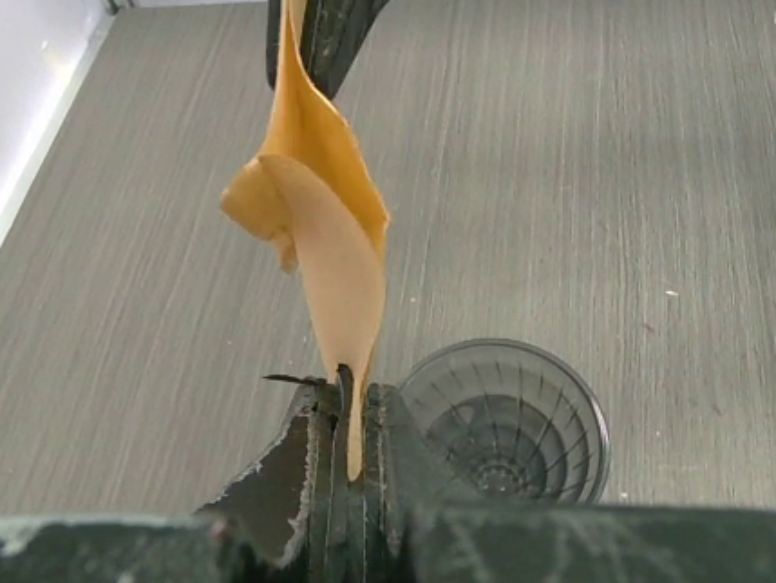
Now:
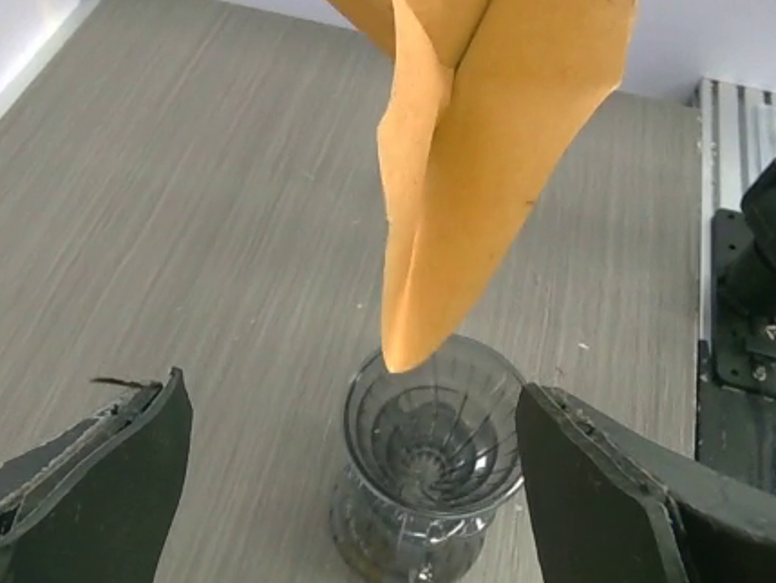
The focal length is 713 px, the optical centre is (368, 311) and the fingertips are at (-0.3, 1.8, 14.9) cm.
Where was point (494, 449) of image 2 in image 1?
[563, 458]
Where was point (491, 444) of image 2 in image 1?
[558, 453]
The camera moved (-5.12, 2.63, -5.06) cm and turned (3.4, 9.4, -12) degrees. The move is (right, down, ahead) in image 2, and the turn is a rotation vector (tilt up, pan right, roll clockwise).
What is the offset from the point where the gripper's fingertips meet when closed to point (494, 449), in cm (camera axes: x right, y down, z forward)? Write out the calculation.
Same point in image 1: (563, 458)
Lens distortion: small
Corrected for the turn = (563, 458) rotated by (-3.4, -9.4, 12) degrees = (406, 523)
Shift in x = 406 - 494 = -88 px
Pixels from centre = 406 - 368 = 38 px
Depth = (focal length · move right - pixels from centre · move ahead) / shift = (713 · (-5.12) - 38 · (-5.06)) / (-88) = (-3650.56 - (-192.28)) / (-88) = -3458.28 / (-88) = 39.3 cm
Right of the camera = (x - centre x) · depth / focal length = (494 - 368) · 39.3 / 713 = 6.9 cm
Down from the camera = (y - centre y) · depth / focal length = (449 - 311) · 39.3 / 713 = 7.6 cm
From the fingertips = (right, down, depth) - fingertips = (6.9, 7.6, 39.3) - (-0.3, 1.8, 14.9) = (7.2, 5.8, 24.4) cm
Between the fingers? no
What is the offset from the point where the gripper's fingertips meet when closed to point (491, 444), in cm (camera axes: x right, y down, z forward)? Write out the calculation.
Same point in image 1: (558, 453)
Lens distortion: small
Corrected for the turn = (558, 453) rotated by (-3.4, -9.4, 12) degrees = (402, 517)
Shift in x = 402 - 491 = -89 px
Pixels from centre = 402 - 368 = 34 px
Depth = (focal length · move right - pixels from centre · move ahead) / shift = (713 · (-5.12) - 34 · (-5.06)) / (-89) = (-3650.56 - (-172.04)) / (-89) = -3478.52 / (-89) = 39.1 cm
Right of the camera = (x - centre x) · depth / focal length = (491 - 368) · 39.1 / 713 = 6.7 cm
Down from the camera = (y - centre y) · depth / focal length = (444 - 311) · 39.1 / 713 = 7.3 cm
From the fingertips = (right, down, depth) - fingertips = (6.7, 7.3, 39.1) - (-0.3, 1.8, 14.9) = (7.0, 5.5, 24.2) cm
Between the fingers? no
